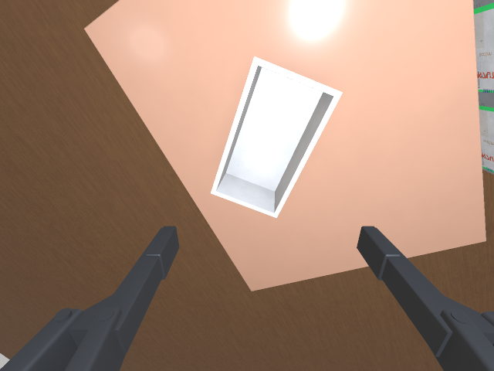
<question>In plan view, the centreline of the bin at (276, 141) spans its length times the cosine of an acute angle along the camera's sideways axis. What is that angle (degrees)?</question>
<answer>70°</answer>
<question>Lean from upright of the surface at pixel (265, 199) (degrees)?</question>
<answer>0°</answer>
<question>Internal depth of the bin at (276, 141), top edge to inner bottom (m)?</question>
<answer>0.084 m</answer>
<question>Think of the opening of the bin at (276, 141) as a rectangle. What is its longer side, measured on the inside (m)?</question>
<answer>0.210 m</answer>
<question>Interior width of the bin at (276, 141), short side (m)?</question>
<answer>0.113 m</answer>
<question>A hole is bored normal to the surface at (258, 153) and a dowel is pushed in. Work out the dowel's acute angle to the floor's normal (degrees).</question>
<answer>0°</answer>
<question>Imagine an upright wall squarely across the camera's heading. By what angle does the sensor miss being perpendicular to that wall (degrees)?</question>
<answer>28°</answer>
